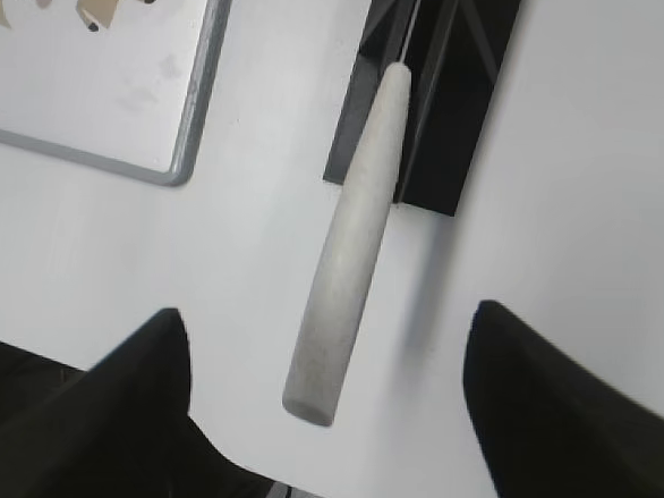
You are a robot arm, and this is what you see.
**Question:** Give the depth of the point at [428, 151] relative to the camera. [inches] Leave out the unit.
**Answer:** 12.4

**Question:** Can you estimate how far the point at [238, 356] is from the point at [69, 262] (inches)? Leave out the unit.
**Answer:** 4.9

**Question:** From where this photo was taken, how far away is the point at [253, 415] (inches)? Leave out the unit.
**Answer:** 13.9

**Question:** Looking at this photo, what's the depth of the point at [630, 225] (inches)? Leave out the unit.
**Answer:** 12.2

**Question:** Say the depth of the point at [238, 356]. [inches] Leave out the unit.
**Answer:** 13.8

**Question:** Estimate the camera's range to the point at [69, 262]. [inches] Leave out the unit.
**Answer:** 14.1

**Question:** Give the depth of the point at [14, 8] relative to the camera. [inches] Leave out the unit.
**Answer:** 13.4

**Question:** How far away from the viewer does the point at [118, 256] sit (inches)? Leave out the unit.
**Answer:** 13.9

